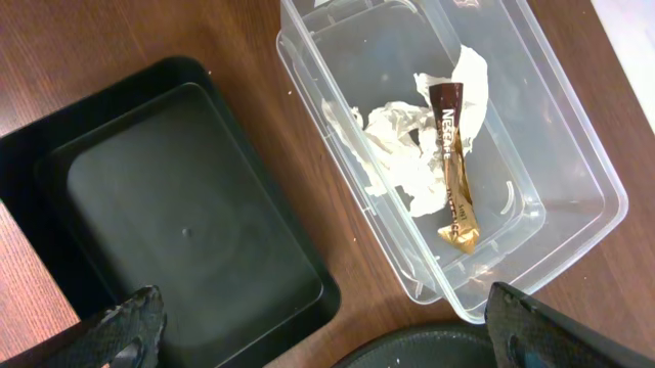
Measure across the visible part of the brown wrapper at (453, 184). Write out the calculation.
Physical span ≈ 17.2 cm
Endpoints: (442, 83), (461, 250)
Span in pixels = √((461 − 442)² + (250 − 83)²) = 168 px
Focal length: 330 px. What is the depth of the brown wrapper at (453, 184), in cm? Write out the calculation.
Distance = focal length × physical span / span in pixels = 330 × 17.2 / 168 = 33.8 cm
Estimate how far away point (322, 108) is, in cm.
32.0
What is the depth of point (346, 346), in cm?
33.7
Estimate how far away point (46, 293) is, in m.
0.292
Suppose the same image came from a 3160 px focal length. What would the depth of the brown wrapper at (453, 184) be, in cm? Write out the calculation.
Distance = focal length × physical span / span in pixels = 3160 × 17.2 / 168 = 323.5 cm
